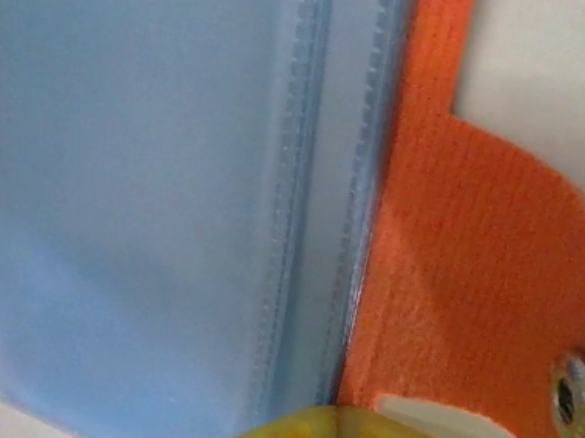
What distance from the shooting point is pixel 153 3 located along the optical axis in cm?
7.7

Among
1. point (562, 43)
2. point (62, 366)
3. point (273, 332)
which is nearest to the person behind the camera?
point (562, 43)

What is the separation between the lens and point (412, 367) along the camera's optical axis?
0.081m

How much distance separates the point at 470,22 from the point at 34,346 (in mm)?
91

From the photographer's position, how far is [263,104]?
7.4cm

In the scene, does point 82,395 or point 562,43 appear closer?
point 562,43

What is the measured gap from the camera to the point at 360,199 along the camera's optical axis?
0.243 feet

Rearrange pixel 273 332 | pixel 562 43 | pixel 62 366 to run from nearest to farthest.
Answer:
pixel 562 43 < pixel 273 332 < pixel 62 366

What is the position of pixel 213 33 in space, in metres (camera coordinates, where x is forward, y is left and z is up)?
(0.074, 0.009, 0.022)

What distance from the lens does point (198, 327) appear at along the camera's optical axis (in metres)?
0.092

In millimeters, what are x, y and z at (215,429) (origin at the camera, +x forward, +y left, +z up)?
(101, 13, -35)

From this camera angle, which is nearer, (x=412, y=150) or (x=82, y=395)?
(x=412, y=150)

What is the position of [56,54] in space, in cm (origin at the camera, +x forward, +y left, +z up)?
(8.5, 3.2, 2.3)

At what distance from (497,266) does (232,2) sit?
0.145 feet

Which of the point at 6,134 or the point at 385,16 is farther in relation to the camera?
the point at 6,134

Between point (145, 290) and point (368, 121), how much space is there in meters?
0.045

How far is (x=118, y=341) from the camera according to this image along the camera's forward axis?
10.1 cm

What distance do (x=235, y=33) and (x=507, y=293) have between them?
1.77 inches

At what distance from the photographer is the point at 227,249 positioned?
84 mm

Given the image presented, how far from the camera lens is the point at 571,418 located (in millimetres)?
71

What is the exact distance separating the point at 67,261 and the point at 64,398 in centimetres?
3.2

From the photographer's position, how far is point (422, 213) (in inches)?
2.83

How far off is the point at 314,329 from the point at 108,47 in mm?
47
